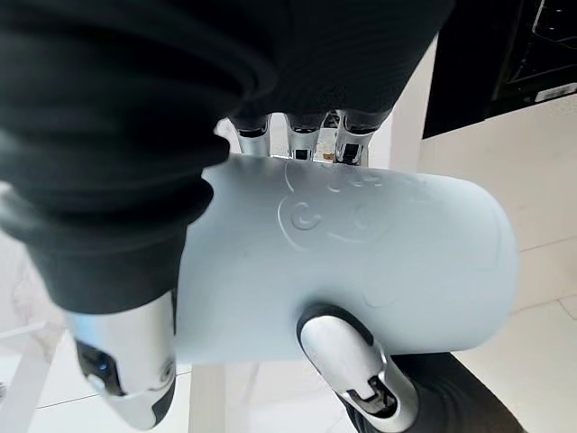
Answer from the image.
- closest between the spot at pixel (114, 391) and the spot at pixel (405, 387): The spot at pixel (114, 391)
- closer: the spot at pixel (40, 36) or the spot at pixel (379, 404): The spot at pixel (40, 36)
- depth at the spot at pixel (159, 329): 3.1 inches
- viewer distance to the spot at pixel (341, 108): 3.5 inches
